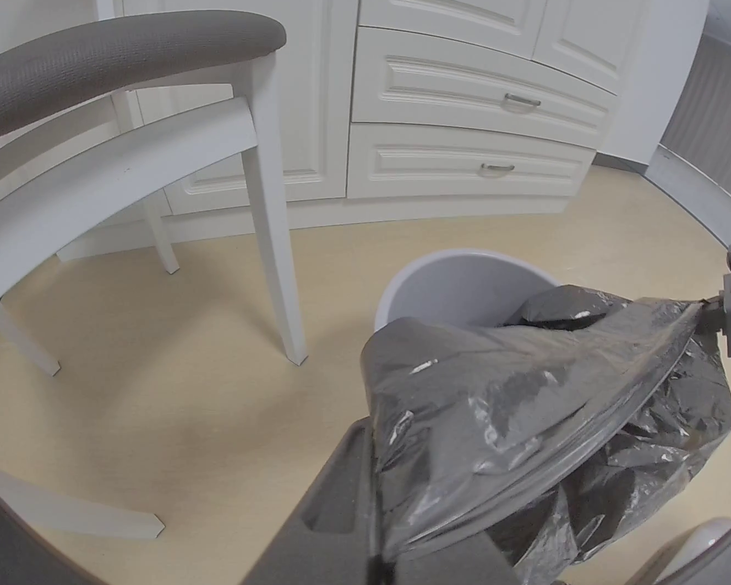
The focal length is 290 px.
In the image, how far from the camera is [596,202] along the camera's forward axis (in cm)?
100.7

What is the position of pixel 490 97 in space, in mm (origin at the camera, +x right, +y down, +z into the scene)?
(272, -428, 511)

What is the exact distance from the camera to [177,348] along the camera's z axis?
44.8cm

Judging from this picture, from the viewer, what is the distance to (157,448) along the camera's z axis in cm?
33.5

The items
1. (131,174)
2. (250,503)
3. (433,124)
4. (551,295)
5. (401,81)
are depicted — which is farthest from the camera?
(433,124)

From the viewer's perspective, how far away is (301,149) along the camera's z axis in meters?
0.534

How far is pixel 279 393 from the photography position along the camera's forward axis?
418 mm

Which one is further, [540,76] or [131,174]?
[540,76]

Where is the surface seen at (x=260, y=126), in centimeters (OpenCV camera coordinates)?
(-8.0, -12.4, 18.9)

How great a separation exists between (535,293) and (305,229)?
1.806 feet

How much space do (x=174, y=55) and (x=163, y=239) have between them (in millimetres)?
522

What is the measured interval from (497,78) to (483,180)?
270 millimetres

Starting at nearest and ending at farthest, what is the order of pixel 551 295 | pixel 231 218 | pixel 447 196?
pixel 551 295 < pixel 231 218 < pixel 447 196

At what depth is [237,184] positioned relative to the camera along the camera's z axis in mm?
555

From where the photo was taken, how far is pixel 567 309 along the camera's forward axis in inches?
8.77

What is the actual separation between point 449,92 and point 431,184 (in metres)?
0.227

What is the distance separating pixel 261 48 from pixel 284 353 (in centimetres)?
42.0

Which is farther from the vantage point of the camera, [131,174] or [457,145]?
[457,145]

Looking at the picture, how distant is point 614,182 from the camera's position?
126.3 centimetres

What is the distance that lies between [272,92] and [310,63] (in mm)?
342

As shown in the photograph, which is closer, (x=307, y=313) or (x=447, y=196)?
(x=307, y=313)

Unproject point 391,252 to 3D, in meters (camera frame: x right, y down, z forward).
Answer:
(0.059, -0.092, 0.656)

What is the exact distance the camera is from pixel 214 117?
0.157 metres
